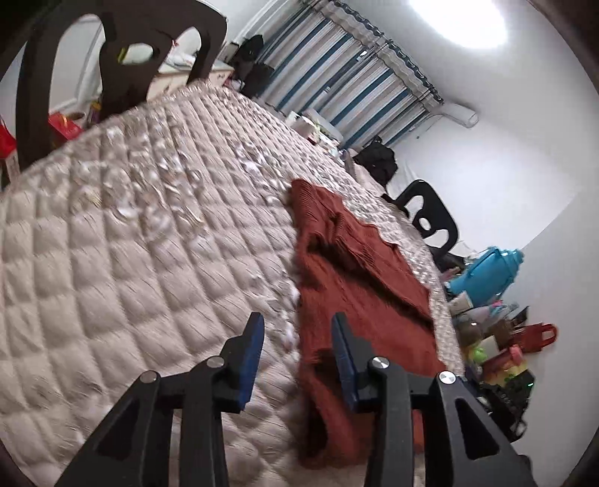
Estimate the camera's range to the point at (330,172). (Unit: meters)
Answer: 0.515 m, roughly.
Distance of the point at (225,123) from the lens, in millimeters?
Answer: It's roughly 318 mm from the lens.
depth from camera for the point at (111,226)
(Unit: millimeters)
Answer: Looks like 123 mm.
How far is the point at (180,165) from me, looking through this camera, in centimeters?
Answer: Around 20.2 cm.
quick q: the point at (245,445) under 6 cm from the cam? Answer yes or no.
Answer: No
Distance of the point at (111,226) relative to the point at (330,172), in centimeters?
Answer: ~48.1 cm
